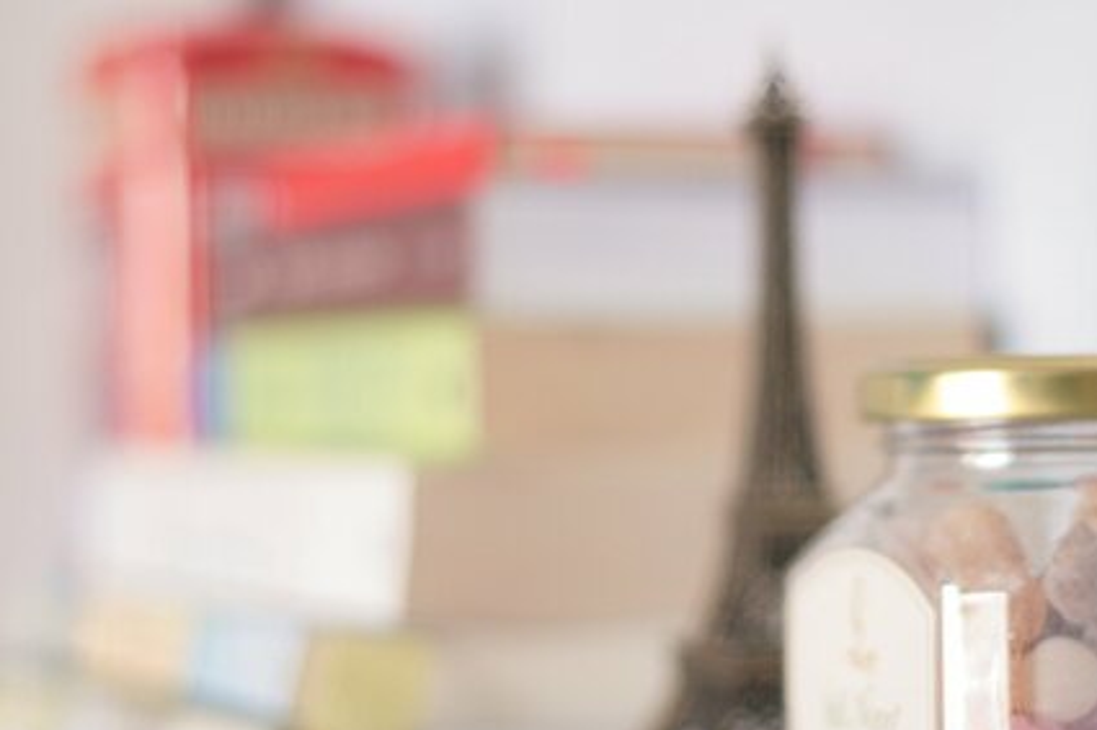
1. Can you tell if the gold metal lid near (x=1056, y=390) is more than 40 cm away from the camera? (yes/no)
yes
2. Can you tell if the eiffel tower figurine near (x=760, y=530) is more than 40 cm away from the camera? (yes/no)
yes
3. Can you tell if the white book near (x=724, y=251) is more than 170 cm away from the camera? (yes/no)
no
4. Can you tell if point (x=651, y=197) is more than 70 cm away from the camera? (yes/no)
yes
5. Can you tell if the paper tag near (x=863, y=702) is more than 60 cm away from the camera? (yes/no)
yes
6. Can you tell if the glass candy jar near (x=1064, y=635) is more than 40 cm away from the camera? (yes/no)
yes
